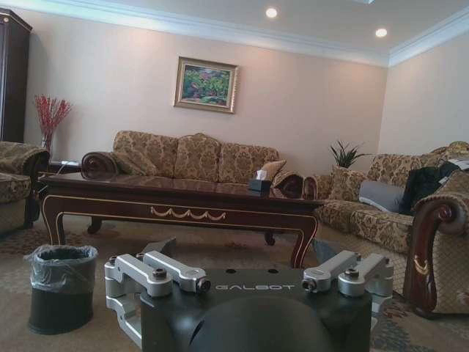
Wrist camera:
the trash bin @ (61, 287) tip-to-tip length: 347 mm
